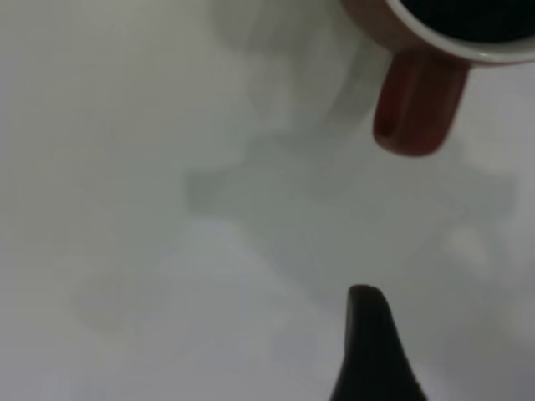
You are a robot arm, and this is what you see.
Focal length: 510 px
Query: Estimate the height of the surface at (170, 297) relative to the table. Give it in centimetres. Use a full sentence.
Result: Measured up from the table, the surface at (170, 297) is at 0.0 cm.
